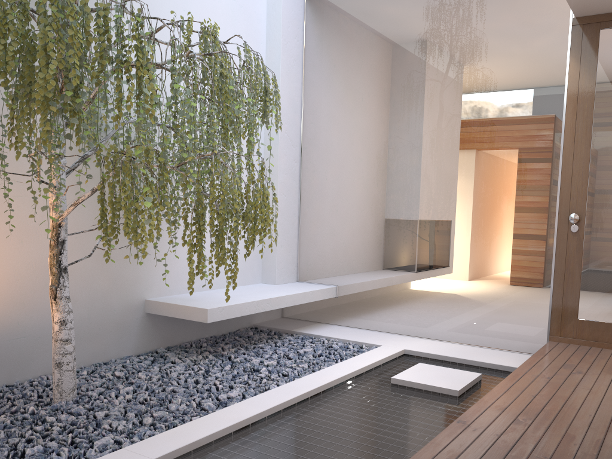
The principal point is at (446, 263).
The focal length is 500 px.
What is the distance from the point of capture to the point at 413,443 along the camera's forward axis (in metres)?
2.52

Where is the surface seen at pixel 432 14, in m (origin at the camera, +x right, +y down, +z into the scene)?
(-0.17, -2.11, 4.26)

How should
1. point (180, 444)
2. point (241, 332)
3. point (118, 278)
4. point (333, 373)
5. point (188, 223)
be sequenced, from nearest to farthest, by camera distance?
point (180, 444)
point (188, 223)
point (333, 373)
point (118, 278)
point (241, 332)

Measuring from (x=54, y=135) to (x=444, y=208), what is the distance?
2658 millimetres

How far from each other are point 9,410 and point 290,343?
6.12 feet

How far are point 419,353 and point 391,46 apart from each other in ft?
8.84

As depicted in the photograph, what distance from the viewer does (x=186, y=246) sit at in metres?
4.11

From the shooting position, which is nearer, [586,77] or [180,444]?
[180,444]

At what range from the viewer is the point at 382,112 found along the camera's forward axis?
4.53 metres

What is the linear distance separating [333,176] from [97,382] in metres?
2.52

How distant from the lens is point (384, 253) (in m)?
4.60

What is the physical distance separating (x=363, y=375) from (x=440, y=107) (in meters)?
2.29

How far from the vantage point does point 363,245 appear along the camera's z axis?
470 centimetres

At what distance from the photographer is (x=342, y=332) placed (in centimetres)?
461

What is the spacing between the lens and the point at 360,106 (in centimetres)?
462

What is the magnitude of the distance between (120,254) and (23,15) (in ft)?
6.92

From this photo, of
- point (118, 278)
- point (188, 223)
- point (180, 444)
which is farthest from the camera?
point (118, 278)

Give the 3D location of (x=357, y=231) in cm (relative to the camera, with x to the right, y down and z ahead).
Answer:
(-85, -30, 472)

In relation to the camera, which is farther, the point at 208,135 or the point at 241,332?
the point at 241,332

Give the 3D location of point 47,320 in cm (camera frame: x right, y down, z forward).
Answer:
(-259, 37, 326)

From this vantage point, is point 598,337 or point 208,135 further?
point 598,337

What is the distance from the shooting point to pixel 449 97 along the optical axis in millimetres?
4236

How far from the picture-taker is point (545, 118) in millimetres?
3900
